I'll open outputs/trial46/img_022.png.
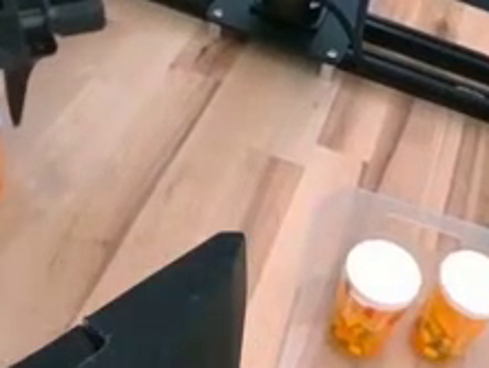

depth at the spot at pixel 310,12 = 63.1 centimetres
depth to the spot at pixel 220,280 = 8.9 centimetres
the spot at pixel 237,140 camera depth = 56.6 centimetres
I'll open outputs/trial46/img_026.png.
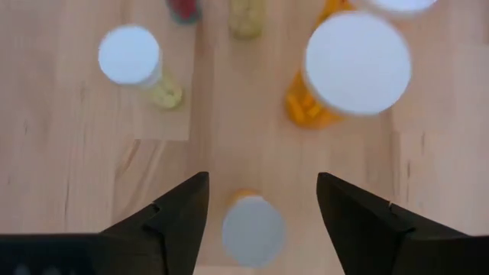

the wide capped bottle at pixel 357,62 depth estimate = 10.4 centimetres
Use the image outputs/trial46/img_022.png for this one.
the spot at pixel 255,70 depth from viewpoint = 62.5 centimetres
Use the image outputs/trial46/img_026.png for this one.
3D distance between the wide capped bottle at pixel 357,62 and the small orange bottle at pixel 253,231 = 8.3 centimetres
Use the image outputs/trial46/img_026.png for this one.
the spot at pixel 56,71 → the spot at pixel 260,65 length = 13.8 centimetres
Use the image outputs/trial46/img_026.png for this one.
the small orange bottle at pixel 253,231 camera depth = 10.2 centimetres
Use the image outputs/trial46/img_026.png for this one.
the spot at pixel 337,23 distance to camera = 10.5 centimetres
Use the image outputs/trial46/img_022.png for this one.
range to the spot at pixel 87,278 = 47.1 centimetres
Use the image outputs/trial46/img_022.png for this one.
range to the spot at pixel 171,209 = 51.4 centimetres
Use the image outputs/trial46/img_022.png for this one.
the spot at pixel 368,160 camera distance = 57.4 centimetres
